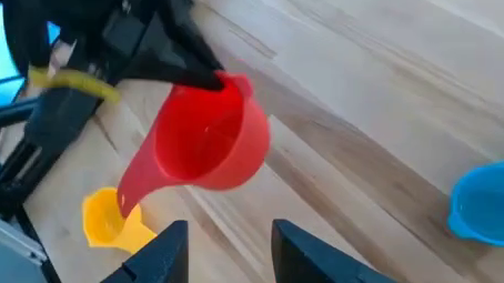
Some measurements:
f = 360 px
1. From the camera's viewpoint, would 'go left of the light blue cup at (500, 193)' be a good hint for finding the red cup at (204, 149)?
Yes.
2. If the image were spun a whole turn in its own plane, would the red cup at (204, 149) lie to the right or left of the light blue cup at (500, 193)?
Left.
